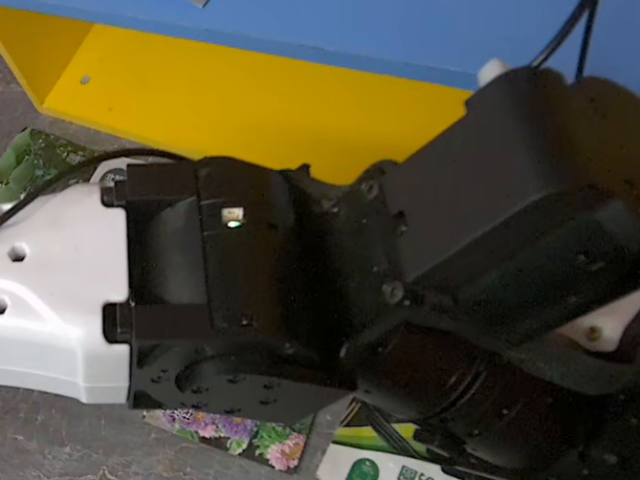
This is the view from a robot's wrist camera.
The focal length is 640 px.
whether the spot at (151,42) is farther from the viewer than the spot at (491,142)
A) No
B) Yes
B) Yes
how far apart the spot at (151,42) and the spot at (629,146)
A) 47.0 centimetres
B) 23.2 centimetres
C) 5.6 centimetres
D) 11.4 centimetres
A) 47.0 centimetres
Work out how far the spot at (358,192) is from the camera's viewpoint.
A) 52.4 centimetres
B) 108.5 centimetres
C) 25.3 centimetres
C) 25.3 centimetres
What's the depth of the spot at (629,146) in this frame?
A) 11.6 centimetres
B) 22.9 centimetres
B) 22.9 centimetres
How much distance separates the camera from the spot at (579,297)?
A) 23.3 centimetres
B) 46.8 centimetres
A) 23.3 centimetres
